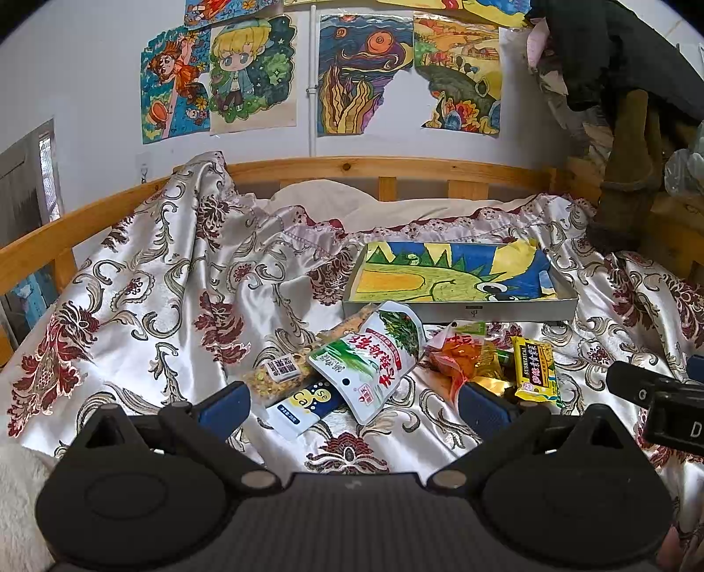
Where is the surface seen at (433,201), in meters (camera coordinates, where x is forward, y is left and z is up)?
(0.770, -0.195, 0.261)

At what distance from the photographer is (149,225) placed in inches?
18.67

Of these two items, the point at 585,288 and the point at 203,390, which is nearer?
the point at 203,390

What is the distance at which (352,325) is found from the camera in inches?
15.09

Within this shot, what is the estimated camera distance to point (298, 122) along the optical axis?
780 mm

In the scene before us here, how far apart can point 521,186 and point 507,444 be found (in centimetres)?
92.9

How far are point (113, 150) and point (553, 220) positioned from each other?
1.311 m

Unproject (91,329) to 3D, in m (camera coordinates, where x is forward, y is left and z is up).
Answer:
(0.279, 0.297, -0.026)

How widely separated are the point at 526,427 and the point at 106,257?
1.742ft

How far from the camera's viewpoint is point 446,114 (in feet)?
2.525

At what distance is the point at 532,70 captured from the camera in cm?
60.9

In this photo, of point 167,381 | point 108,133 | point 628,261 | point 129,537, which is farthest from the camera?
point 108,133

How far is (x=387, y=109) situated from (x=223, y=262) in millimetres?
591

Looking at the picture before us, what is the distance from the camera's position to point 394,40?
66.4cm

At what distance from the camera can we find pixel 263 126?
78.0 centimetres

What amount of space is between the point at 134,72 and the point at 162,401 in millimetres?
1048

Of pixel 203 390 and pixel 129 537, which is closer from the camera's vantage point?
pixel 129 537

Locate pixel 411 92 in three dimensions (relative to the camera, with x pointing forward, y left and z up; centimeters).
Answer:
(74.1, -15.2, 58.2)

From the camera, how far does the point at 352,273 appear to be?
551mm

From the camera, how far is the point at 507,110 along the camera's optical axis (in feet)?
2.455

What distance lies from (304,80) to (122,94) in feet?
2.026

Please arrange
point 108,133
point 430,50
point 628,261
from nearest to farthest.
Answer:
point 628,261 → point 430,50 → point 108,133

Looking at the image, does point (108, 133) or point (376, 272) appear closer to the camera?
point (376, 272)
